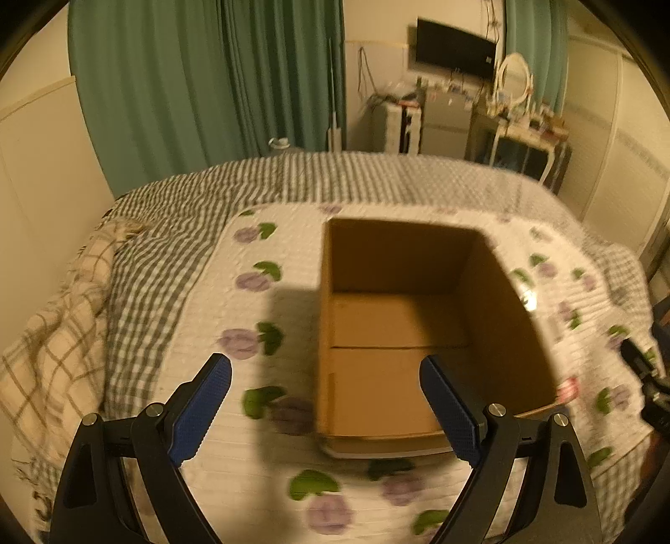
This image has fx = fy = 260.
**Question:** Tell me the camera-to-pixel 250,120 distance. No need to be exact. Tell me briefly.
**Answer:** It's roughly 183 cm from the lens.

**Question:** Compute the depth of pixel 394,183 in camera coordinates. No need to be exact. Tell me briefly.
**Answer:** Around 52 cm.

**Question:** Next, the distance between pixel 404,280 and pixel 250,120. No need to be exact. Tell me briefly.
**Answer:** 221 cm or so.

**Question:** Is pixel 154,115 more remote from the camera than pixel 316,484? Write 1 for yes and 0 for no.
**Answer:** 1

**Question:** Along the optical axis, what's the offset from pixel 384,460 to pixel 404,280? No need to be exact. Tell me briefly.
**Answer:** Pixel 404,280 sits 10 cm further back.

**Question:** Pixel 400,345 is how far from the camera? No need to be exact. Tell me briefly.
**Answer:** 28 cm or so.

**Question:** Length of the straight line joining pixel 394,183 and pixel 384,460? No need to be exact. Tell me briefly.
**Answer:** About 52 cm, straight-line.

